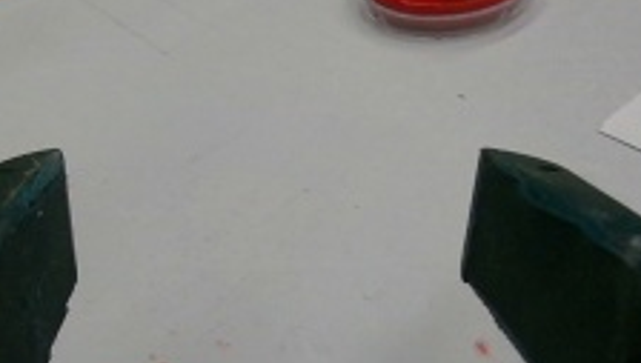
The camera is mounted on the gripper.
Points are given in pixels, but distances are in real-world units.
distance the point at (407,170) to the point at (482,218) - 13 cm
the point at (522,261) depth value - 10 cm
distance camera to the point at (407,170) - 23 cm
sensor-to-point at (482,218) distance - 11 cm
the point at (447,84) depth from viewpoint - 27 cm
